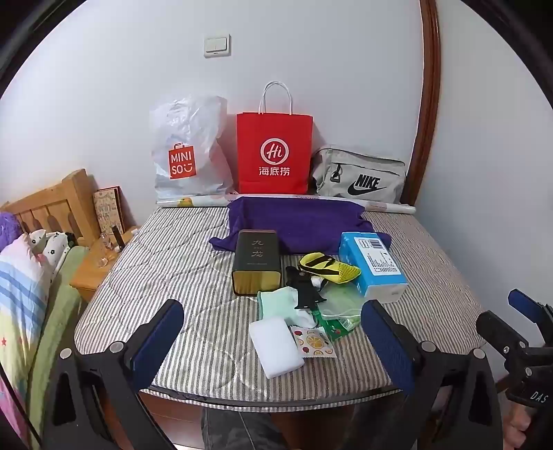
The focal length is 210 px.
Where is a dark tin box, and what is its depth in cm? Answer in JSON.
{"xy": [256, 261], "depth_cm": 34.4}
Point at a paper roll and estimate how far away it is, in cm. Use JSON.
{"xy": [387, 207], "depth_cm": 64.7}
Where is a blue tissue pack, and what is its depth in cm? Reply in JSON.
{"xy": [375, 265], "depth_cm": 34.9}
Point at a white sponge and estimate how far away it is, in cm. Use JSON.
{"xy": [277, 344], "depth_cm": 25.7}
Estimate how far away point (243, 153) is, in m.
0.609
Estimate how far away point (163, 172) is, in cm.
56.8
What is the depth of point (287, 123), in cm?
55.6
